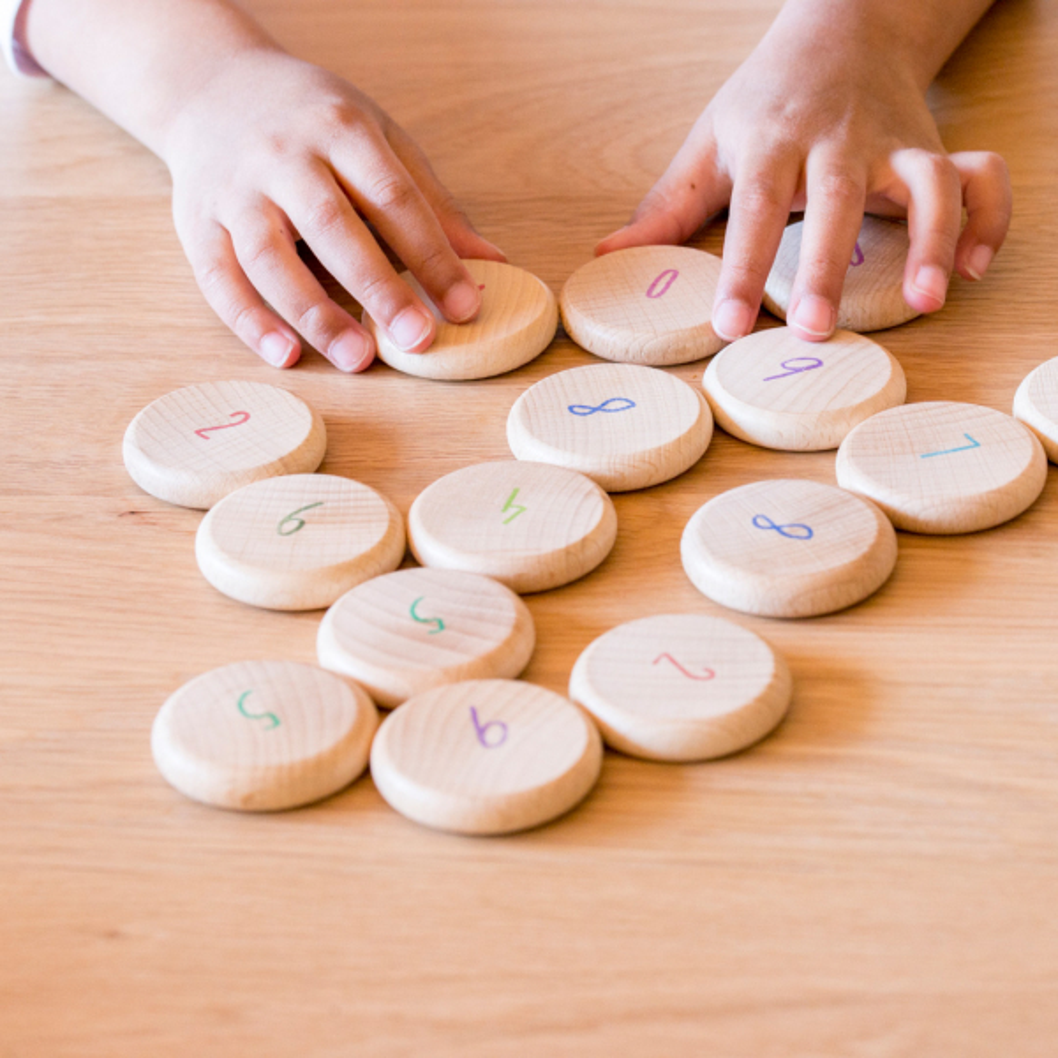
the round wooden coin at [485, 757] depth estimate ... 391 mm.
